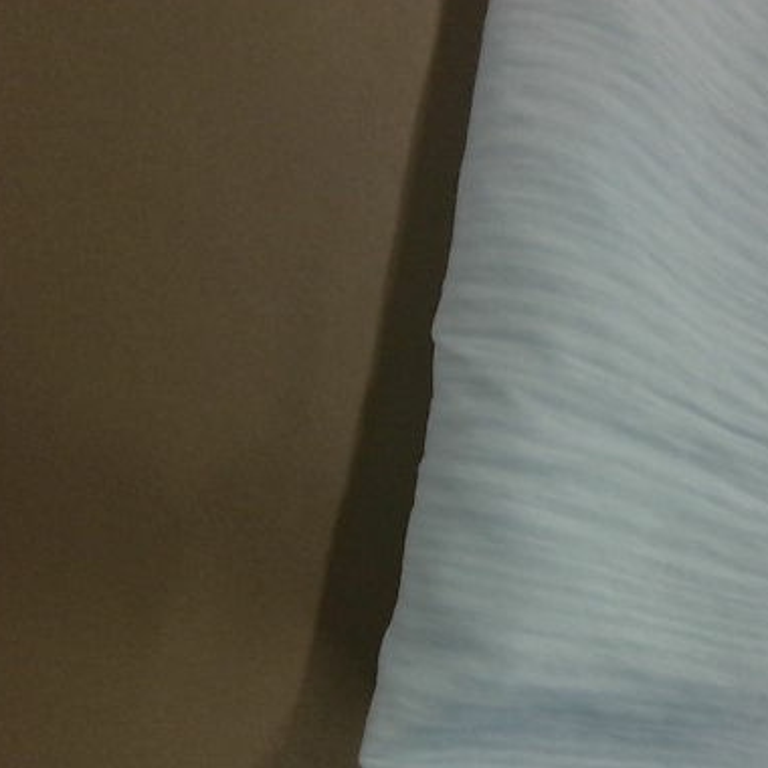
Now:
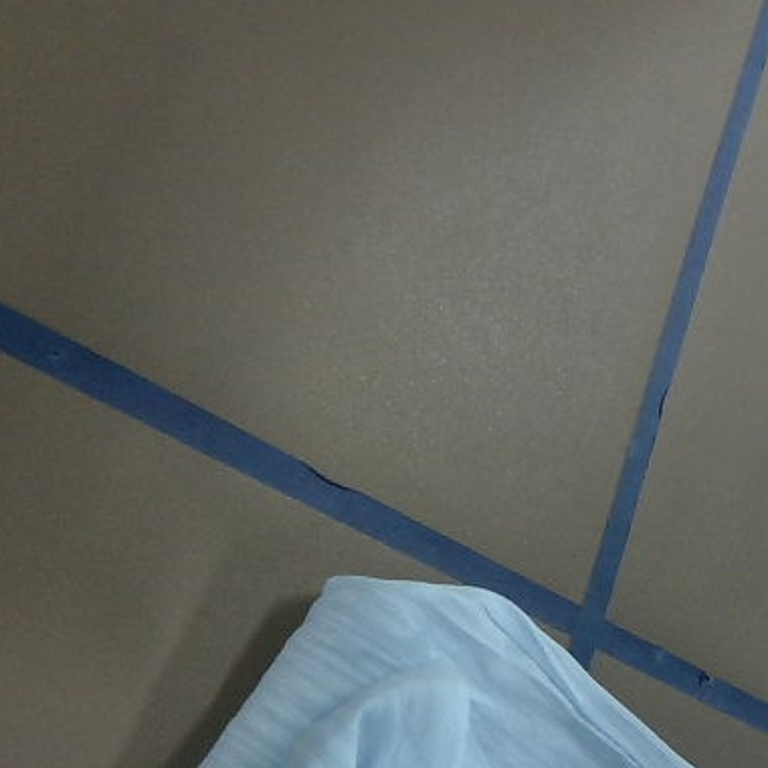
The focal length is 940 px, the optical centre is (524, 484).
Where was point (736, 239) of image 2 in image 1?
out of view
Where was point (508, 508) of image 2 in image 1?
out of view
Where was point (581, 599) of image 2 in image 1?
out of view
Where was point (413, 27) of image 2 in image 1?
out of view
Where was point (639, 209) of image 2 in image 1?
out of view
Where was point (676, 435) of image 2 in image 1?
out of view
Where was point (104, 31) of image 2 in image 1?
out of view
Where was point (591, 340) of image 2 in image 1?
out of view
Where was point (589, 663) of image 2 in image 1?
out of view
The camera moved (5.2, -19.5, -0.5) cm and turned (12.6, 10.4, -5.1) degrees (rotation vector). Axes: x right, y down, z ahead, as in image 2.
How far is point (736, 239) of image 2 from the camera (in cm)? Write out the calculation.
Match in image 1: out of view, so can't triangulate
Depth ~ 35.1 cm
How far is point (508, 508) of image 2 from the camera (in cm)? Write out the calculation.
Match in image 1: out of view, so can't triangulate
Depth ~ 28.0 cm
